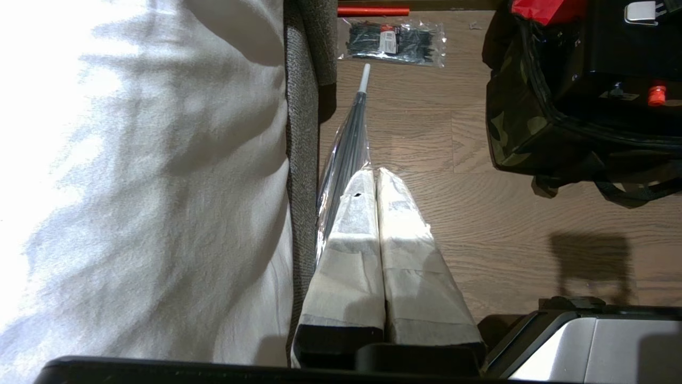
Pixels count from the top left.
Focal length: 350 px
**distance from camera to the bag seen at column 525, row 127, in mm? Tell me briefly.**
Looks like 554 mm.

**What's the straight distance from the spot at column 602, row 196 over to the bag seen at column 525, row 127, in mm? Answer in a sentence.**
It comes to 245 mm.

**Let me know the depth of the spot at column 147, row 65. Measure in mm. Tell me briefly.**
142 mm, roughly.

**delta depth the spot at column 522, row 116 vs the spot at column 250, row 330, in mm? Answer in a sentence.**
The gap is 336 mm.

